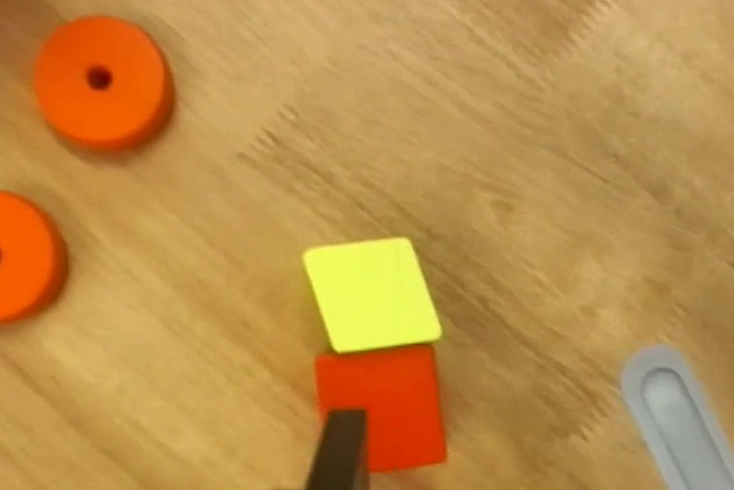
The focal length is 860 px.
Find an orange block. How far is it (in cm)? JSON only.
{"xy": [381, 382], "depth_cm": 22.9}
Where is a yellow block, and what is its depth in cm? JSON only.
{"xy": [366, 277], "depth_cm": 22.4}
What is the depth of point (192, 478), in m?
0.25
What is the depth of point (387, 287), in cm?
22.4
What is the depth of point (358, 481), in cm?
13.3
